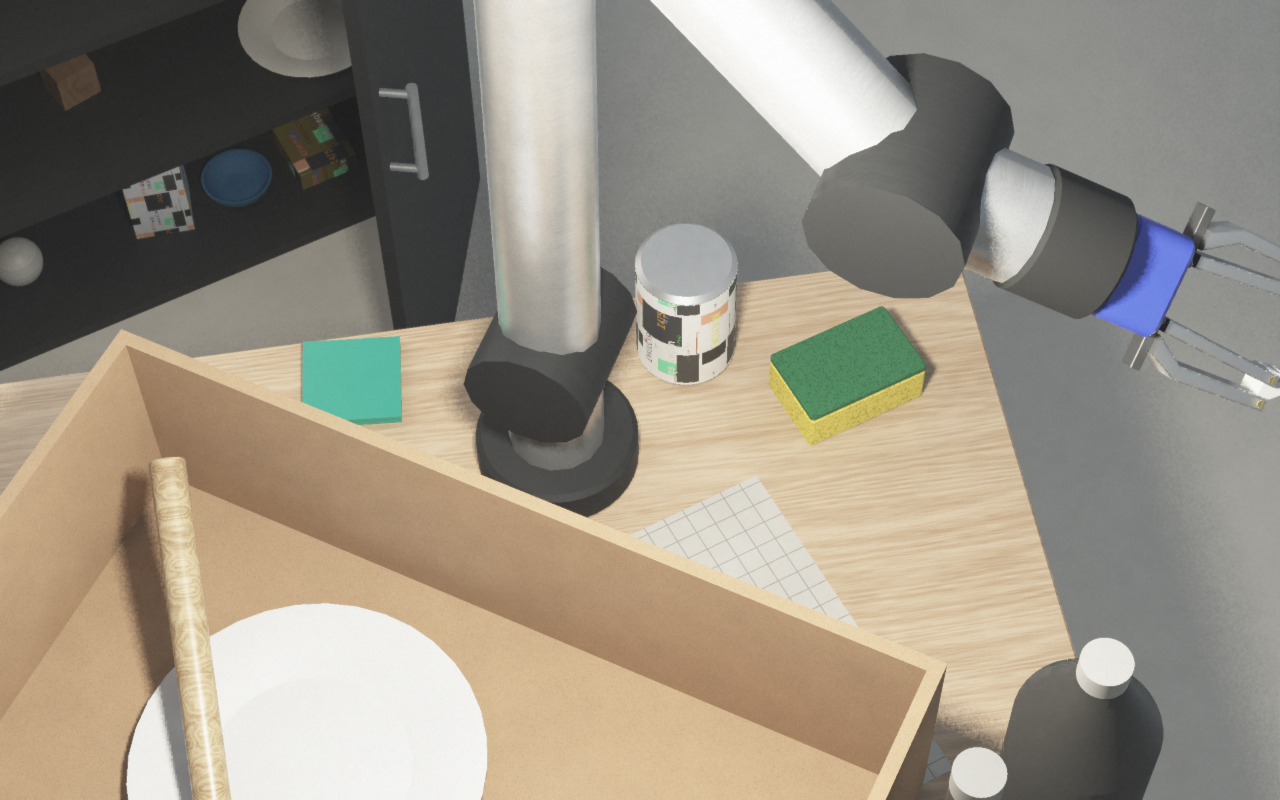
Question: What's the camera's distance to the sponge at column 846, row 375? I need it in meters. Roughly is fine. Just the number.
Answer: 1.8

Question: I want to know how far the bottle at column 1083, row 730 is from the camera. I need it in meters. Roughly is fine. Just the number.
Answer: 1.4

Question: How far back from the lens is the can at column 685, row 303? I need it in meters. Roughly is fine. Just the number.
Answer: 1.8

